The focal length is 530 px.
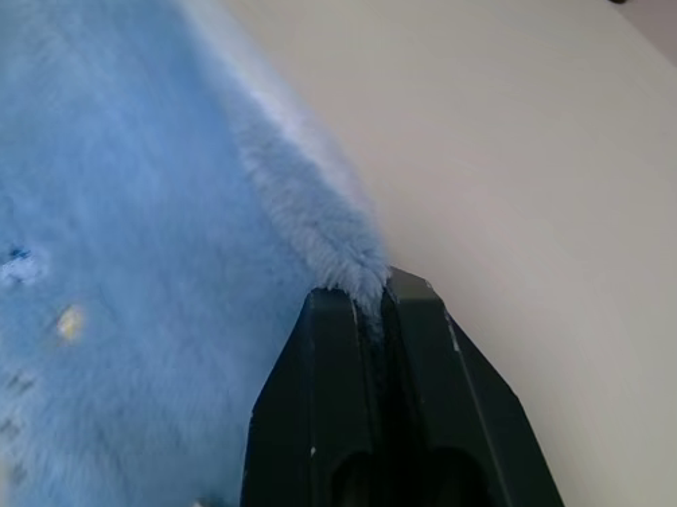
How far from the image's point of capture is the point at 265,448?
60 millimetres

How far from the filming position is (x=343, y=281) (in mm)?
88

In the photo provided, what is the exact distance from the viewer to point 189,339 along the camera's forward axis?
104 mm

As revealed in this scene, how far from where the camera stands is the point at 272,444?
0.060m

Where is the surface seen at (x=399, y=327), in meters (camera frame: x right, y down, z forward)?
(0.008, 0.010, 0.071)

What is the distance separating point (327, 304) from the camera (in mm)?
79

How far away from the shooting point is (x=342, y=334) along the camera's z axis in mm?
71

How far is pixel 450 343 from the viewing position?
71 mm

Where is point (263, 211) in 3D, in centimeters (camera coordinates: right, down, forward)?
(-1.5, -0.8, 10.7)

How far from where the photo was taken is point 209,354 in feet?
0.336

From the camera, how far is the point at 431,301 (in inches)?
3.06

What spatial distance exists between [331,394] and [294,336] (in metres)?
0.014

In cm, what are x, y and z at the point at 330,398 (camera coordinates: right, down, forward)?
(-0.1, 1.7, 6.3)
